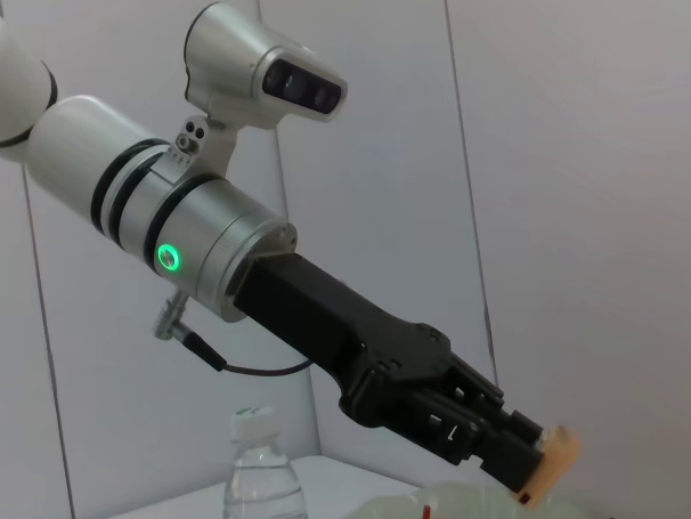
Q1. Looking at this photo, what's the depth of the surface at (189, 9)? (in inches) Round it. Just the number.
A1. 38

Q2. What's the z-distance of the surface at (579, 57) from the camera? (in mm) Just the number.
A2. 571

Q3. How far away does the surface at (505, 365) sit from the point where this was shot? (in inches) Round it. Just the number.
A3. 27

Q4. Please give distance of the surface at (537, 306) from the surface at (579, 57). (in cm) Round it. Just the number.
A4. 22

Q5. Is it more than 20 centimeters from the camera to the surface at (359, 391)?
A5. yes

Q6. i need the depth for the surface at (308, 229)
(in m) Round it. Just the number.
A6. 0.99

